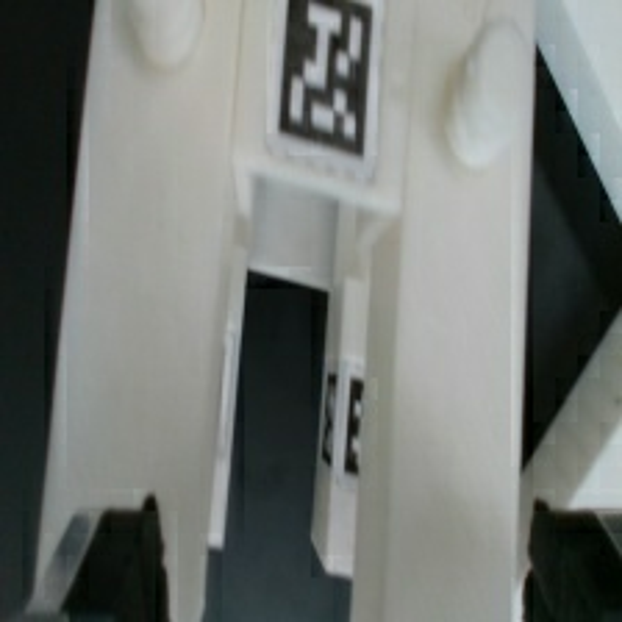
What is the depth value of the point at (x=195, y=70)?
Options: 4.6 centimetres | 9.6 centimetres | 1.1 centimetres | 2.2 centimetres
9.6 centimetres
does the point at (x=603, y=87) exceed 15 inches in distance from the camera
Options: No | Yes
No
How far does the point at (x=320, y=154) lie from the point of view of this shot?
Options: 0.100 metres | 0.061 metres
0.100 metres
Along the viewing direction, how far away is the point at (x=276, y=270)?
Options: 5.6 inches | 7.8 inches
7.8 inches
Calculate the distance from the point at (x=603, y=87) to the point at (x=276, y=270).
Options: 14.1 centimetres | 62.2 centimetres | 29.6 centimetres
14.1 centimetres
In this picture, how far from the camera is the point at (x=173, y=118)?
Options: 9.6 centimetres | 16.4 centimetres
9.6 centimetres
